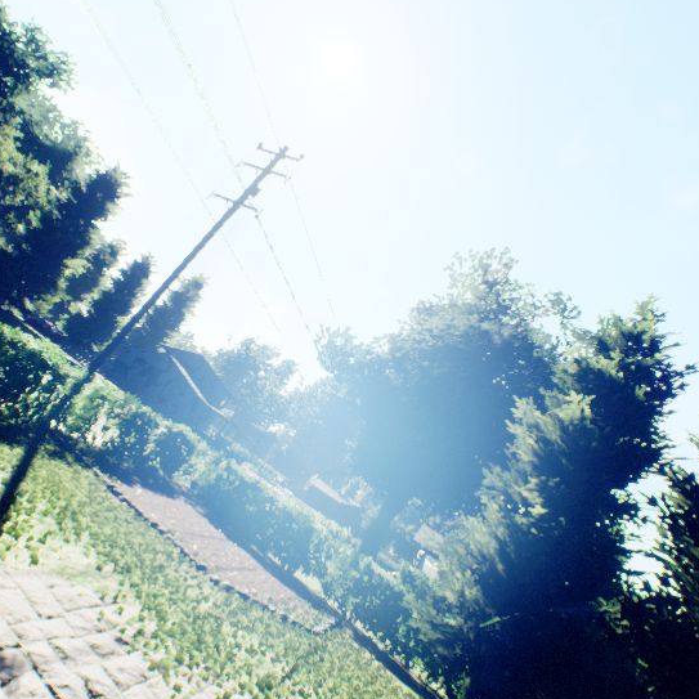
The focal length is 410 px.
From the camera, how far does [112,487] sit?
928 centimetres

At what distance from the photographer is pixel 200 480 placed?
14682 mm

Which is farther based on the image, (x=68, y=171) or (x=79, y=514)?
(x=68, y=171)

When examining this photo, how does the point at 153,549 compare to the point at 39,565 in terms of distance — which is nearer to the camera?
the point at 39,565

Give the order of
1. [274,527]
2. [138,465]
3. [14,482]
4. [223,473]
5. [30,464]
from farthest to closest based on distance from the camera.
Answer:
[223,473], [274,527], [138,465], [30,464], [14,482]

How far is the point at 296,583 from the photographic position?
12.7 metres

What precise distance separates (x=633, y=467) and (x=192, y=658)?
34.1 feet

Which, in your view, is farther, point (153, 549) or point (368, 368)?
point (368, 368)

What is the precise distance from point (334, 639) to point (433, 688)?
4442 mm

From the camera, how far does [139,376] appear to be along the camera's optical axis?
5068cm

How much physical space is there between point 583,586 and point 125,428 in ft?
40.7

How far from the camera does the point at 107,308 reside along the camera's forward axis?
49849mm

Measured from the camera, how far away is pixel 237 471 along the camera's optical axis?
14.8 m

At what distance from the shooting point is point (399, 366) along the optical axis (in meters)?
27.5

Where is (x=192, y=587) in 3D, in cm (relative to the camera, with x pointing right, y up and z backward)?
(-282, -426, -717)

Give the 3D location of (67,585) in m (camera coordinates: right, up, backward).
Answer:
(-3.42, -2.85, -4.77)

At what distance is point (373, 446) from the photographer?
95.1 ft

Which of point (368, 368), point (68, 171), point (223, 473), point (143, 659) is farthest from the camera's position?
point (68, 171)

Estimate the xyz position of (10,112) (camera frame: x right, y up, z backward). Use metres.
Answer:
(-36.92, 25.78, -43.10)

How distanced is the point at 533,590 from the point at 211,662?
24.5ft

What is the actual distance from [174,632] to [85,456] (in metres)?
6.95

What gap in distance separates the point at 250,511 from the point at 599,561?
397 inches

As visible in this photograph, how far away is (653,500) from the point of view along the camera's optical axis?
1092cm
